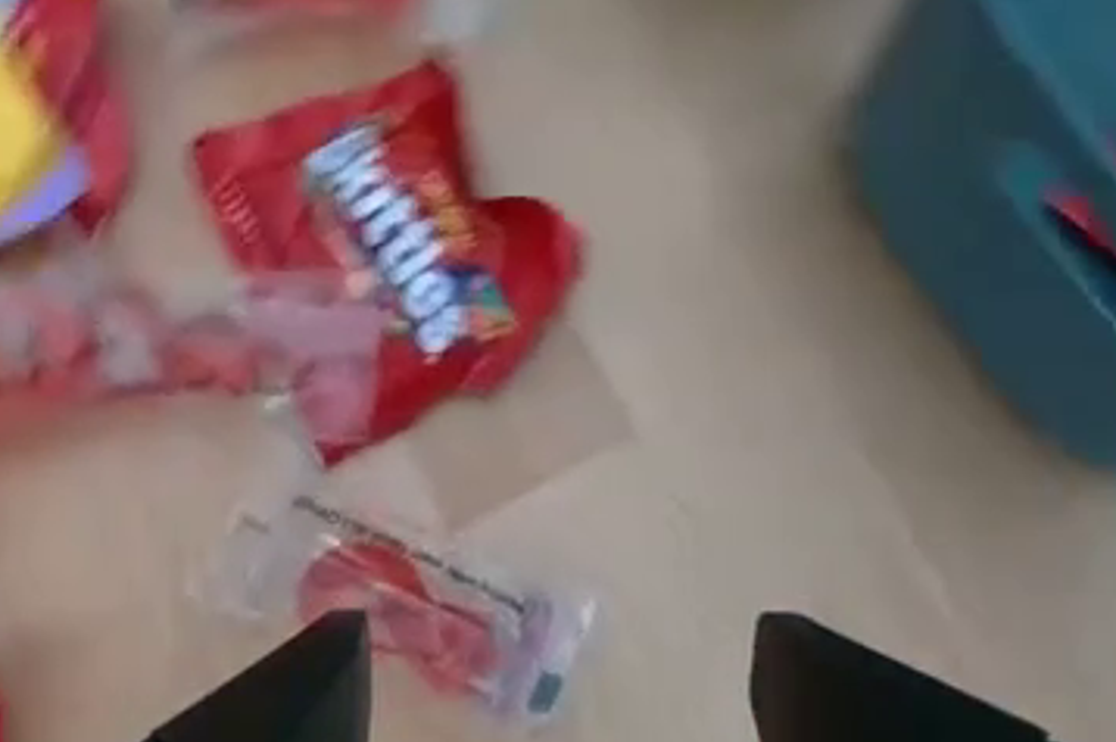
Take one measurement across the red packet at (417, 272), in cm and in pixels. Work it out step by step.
True size ≈ 7.5 cm
Endpoints: (335, 97), (474, 394)
Size in pixels = √((474 - 335)² + (394 - 97)²) = 328 px
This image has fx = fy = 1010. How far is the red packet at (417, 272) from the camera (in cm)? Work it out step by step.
Depth = focal length × true size / size in pixels = 1010 × 7.5 / 328 = 23.1 cm
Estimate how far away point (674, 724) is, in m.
0.22
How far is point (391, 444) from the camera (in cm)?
22.3
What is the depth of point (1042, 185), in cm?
18.0
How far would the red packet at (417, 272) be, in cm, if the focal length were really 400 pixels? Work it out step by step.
Depth = focal length × true size / size in pixels = 400 × 7.5 / 328 = 9.1 cm
